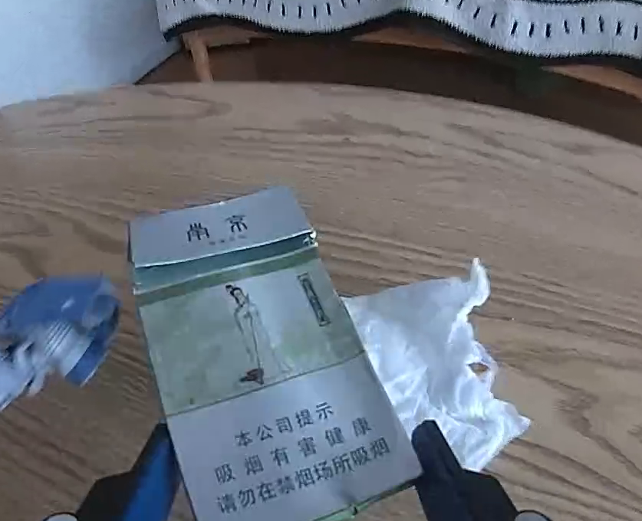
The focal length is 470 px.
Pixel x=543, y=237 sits 21.3 centimetres from the camera.
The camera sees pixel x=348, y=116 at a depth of 30.1 centimetres.
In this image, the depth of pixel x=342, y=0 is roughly 77.7 centimetres.
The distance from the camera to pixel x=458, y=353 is 14.2 centimetres.
